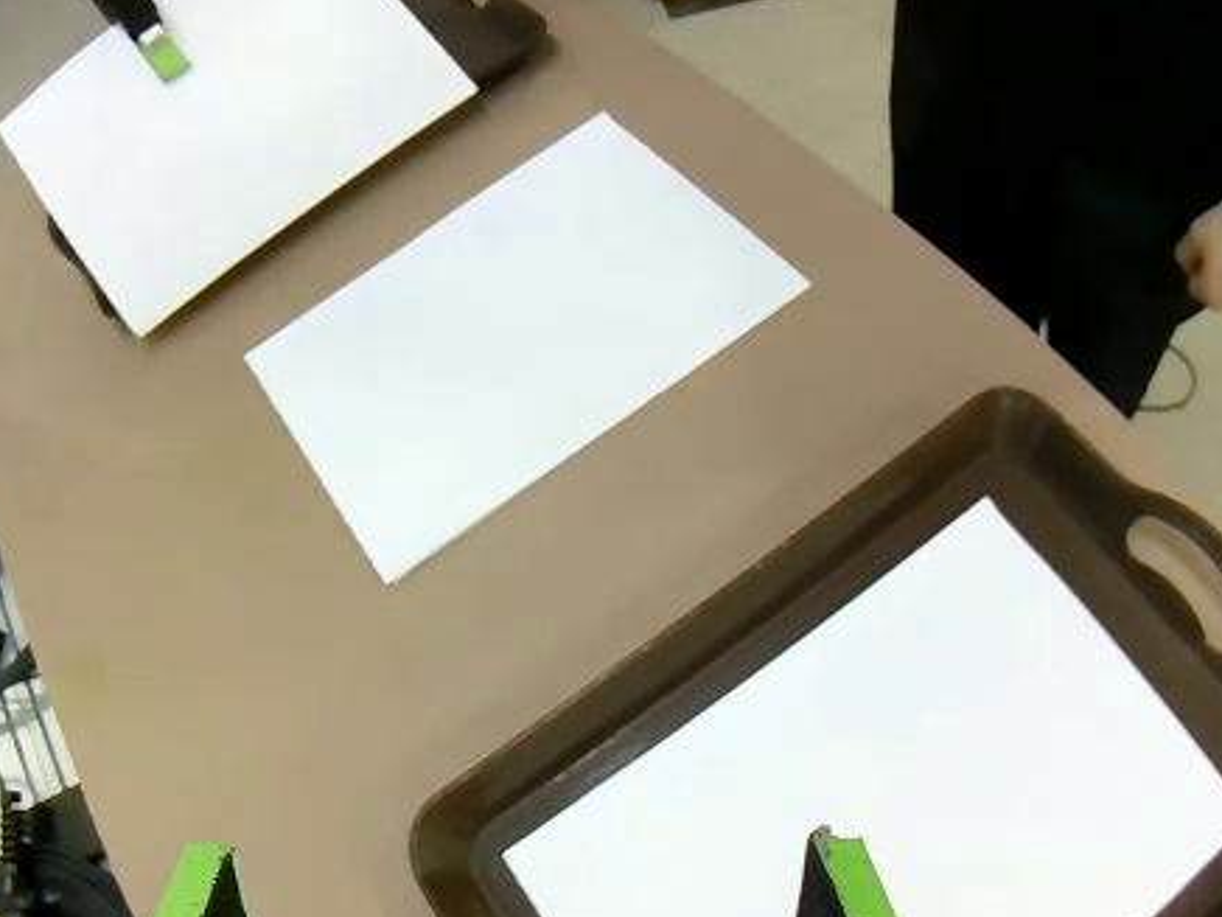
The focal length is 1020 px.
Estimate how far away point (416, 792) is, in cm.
50.5
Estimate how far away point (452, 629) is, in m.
0.536
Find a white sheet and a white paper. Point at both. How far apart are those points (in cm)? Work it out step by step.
White sheet: pixel (559, 301), depth: about 60.3 cm
White paper: pixel (957, 722), depth: about 43.8 cm
Offset across the image: about 29.2 cm
Depth offset = 60.3 - 43.8 = 16.5 cm
Total distance = sqrt(offset across the image^2 + depth offset^2) = sqrt(29.2^2 + 16.5^2) = 33.5 cm
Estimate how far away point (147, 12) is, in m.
0.612
